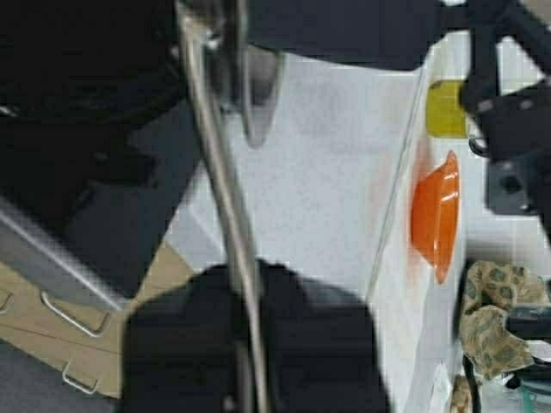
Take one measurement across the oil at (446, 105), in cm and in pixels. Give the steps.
Real span ≈ 8.8 cm
Endpoints: (446, 79), (446, 138)
Apparent span = 138 − 79 = 59 px
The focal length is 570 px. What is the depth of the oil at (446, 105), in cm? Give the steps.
Distance = focal length × real span ÷ apparent span = 570 × 8.8 ÷ 59 = 85.0 cm
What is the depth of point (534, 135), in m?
0.251
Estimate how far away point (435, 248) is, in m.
0.759
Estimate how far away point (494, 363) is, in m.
1.338
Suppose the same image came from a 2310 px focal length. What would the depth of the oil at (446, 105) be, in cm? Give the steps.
Distance = focal length × real span ÷ apparent span = 2310 × 8.8 ÷ 59 = 344.5 cm
